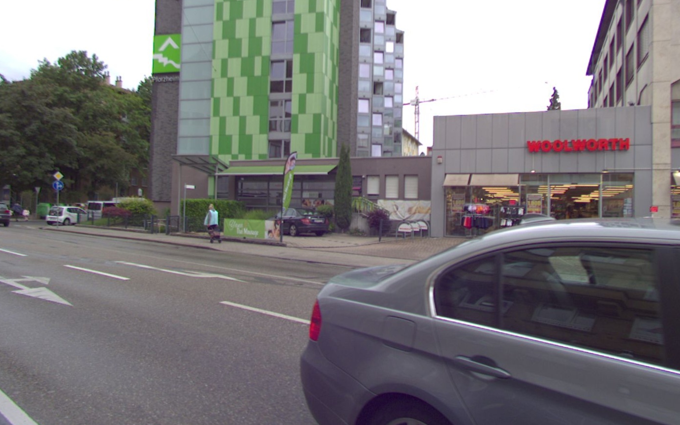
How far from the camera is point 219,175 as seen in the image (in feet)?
95.9

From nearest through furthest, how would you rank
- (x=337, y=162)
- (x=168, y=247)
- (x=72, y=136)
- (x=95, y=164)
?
1. (x=168, y=247)
2. (x=337, y=162)
3. (x=72, y=136)
4. (x=95, y=164)

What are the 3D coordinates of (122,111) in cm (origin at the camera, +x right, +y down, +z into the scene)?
(-2897, -1309, 6513)

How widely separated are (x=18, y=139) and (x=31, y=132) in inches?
59.8

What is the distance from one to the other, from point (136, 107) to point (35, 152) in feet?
72.1

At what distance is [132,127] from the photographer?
64.2 meters

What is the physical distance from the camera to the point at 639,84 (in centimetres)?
2256

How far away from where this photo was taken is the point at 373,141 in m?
41.9

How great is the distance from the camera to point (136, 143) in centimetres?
6454

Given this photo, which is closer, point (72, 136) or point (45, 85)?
point (72, 136)

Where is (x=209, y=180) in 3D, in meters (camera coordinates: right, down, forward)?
(-9.03, -2.14, 33.87)

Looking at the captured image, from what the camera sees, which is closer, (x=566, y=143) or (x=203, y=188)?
(x=566, y=143)

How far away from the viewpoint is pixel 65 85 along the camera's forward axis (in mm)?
59133

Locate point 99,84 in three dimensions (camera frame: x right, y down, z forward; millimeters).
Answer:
(-30642, -15779, 62153)

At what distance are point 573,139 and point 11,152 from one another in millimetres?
49273

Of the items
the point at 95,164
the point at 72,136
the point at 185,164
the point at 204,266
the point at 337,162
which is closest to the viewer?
the point at 204,266

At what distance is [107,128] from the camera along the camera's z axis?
60.1 metres

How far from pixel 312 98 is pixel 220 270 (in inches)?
868

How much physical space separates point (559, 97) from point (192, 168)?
52815 mm

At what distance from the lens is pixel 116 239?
80.5 feet

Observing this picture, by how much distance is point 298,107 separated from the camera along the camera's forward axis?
106 feet

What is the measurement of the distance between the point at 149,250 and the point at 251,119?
16893mm

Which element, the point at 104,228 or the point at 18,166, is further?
the point at 18,166
